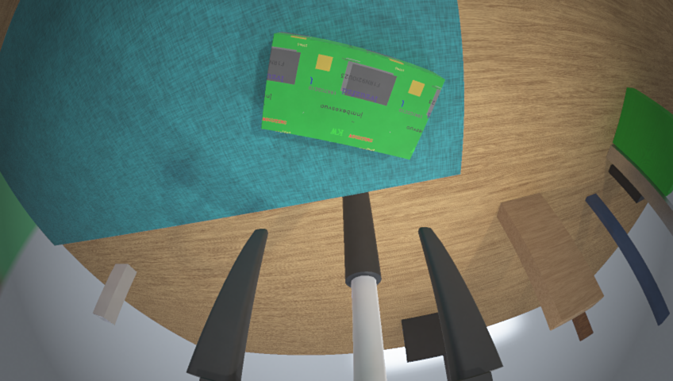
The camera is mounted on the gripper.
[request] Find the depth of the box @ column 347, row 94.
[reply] 26.1 cm
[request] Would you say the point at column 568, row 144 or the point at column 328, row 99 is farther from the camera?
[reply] the point at column 568, row 144
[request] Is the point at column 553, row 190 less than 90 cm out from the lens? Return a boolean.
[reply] false
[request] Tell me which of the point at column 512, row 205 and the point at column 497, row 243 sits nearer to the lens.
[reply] the point at column 512, row 205
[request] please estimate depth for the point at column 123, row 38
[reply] 21.4 cm
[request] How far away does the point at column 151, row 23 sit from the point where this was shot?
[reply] 21.1 cm
